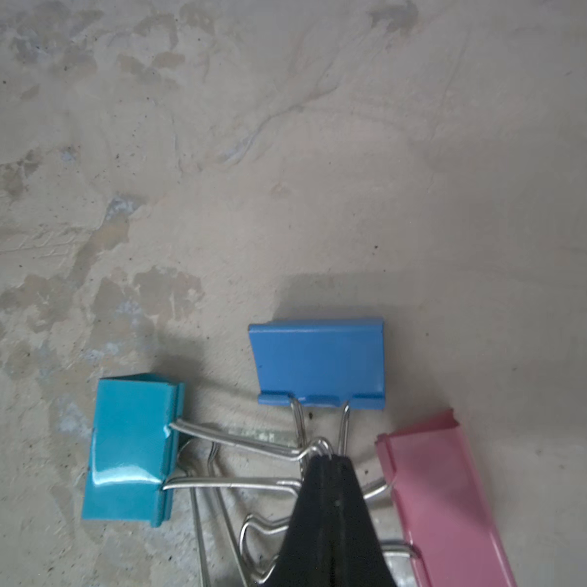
How far is the blue clip seen at (320, 359) from me, looking through this camera (cm)? 12.6 centimetres
I'd like to know the width of the blue clip seen at (320, 359). Give it in cm. 3.3 centimetres
Guess the length of the blue clip seen at (320, 359). Give it in cm. 5.0 centimetres
